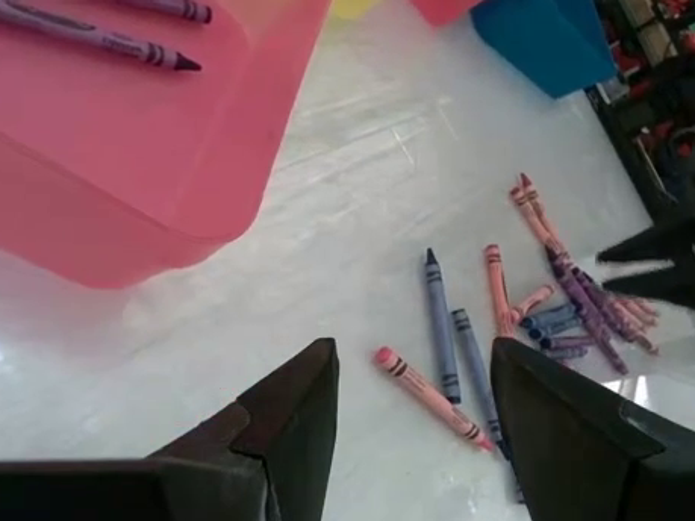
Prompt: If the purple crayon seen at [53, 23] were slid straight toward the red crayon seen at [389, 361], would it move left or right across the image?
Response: Right

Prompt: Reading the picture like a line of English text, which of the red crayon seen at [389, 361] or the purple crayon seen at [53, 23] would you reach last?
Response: The red crayon

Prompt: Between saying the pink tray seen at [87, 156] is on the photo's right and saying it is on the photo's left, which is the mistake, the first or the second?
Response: The first

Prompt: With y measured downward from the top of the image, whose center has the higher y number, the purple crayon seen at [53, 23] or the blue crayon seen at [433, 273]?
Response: The blue crayon

